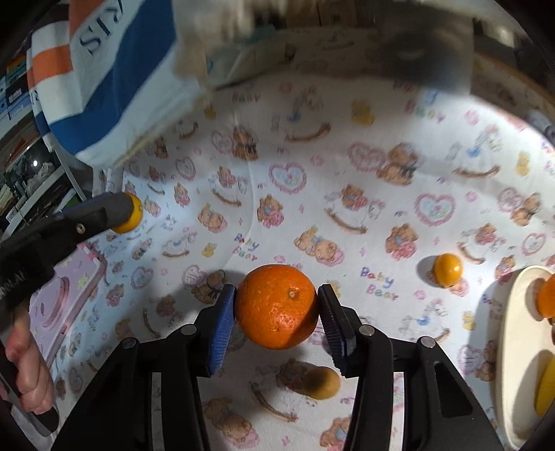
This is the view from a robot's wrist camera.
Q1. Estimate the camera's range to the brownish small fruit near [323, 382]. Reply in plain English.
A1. The brownish small fruit near [323, 382] lies at roughly 10.2cm from the camera.

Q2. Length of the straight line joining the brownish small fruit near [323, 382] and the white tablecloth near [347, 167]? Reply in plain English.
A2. A string stretched from the brownish small fruit near [323, 382] to the white tablecloth near [347, 167] would measure 15.1cm.

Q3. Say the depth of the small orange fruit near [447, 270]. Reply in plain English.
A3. The small orange fruit near [447, 270] sits 13.2cm from the camera.

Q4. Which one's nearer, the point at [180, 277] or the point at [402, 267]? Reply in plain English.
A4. Of the point at [180, 277] and the point at [402, 267], the shallower in depth is the point at [402, 267].

